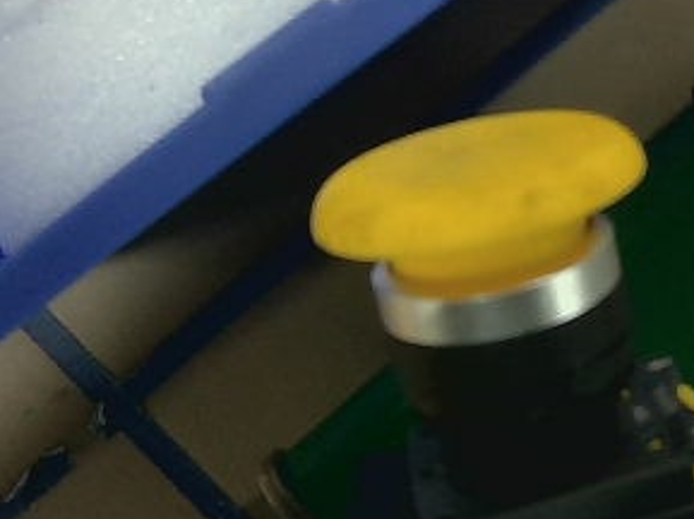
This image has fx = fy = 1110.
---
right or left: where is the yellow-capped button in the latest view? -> Right
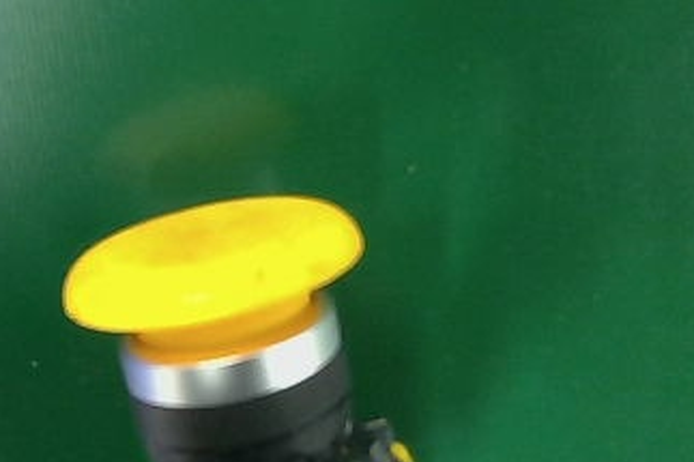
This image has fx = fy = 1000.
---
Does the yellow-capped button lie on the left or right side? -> Left
